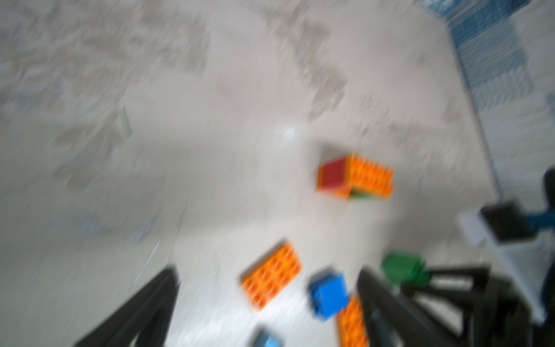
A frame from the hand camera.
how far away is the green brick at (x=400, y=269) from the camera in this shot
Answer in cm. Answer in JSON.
{"answer_cm": 25.0}

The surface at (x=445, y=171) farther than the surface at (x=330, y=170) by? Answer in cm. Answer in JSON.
{"answer_cm": 15.3}

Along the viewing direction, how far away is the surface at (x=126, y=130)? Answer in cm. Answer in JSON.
{"answer_cm": 18.2}

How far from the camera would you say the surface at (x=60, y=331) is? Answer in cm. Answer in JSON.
{"answer_cm": 13.9}

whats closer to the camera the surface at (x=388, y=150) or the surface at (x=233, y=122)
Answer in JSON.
{"answer": "surface at (x=233, y=122)"}

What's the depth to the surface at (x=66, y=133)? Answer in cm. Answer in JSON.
{"answer_cm": 16.4}

